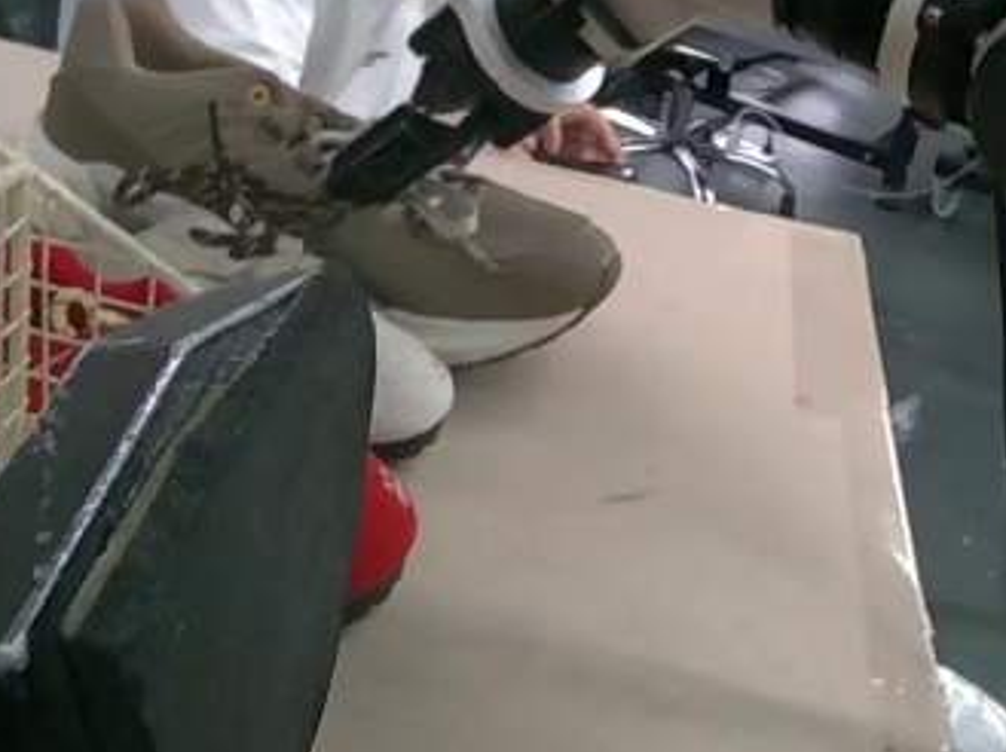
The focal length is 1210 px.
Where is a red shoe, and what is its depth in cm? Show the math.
Pixel: (389, 548)
Opposite edges: (375, 607), (395, 478)
Size in pixels = sqrt((395 - 375)^2 + (607 - 478)^2) = 131 px
True size ≈ 3.7 cm
Depth = focal length * true size / size in pixels = 1210 * 3.7 / 131 = 34.2 cm
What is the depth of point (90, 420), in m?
0.067
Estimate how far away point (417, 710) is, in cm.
32.0
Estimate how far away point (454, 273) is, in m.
0.447
